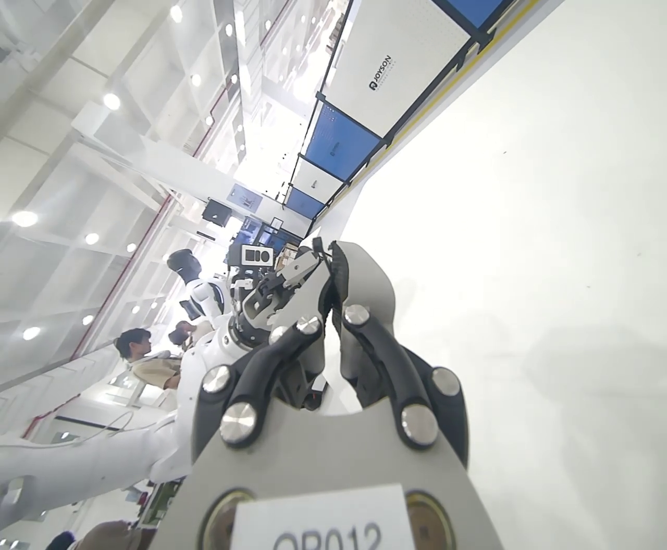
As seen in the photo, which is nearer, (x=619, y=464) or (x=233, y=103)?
(x=619, y=464)

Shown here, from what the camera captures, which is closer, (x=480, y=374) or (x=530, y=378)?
(x=530, y=378)

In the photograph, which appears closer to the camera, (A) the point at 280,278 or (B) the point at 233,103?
(A) the point at 280,278

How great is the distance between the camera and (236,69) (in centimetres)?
443.4

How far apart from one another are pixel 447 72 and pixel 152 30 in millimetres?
3788

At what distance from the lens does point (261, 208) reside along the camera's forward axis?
426.9cm

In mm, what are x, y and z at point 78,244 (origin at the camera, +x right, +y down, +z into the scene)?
(-4208, -219, 3595)

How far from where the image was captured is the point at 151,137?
3830mm

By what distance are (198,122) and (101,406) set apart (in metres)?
5.05

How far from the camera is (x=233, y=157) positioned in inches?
202.21

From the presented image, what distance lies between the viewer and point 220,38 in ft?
12.93

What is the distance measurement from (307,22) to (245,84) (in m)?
1.69

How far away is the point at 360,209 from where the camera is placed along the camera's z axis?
696 mm

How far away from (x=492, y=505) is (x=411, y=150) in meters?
0.56

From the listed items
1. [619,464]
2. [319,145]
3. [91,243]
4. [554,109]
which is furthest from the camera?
[91,243]

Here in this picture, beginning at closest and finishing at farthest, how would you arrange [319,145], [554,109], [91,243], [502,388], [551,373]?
[551,373], [502,388], [554,109], [319,145], [91,243]

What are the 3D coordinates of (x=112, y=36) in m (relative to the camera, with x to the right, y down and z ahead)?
(-2.932, -2.755, 2.837)

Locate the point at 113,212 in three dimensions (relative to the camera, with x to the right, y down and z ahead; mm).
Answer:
(-4086, -794, 4019)

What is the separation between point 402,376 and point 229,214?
4681 millimetres

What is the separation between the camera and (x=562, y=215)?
185 millimetres

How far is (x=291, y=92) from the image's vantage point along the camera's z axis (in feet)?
16.22

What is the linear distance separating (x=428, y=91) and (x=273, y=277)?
2.58m

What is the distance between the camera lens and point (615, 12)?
0.21m
